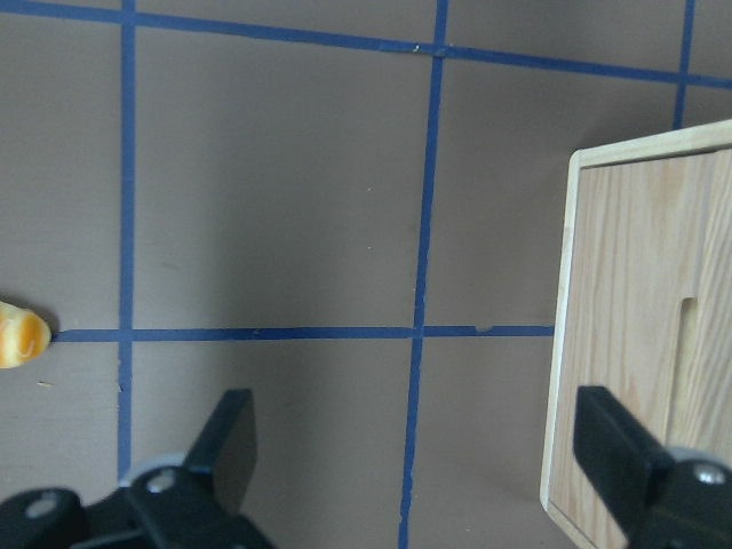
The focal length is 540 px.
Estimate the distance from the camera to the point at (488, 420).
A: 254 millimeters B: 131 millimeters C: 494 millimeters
C
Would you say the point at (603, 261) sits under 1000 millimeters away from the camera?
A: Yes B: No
A
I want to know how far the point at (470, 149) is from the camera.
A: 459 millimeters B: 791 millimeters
A
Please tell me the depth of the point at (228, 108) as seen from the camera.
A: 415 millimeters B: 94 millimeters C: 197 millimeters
A
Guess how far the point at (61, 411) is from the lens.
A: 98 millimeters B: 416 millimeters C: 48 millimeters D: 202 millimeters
B
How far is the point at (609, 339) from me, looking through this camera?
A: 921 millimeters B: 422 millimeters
B
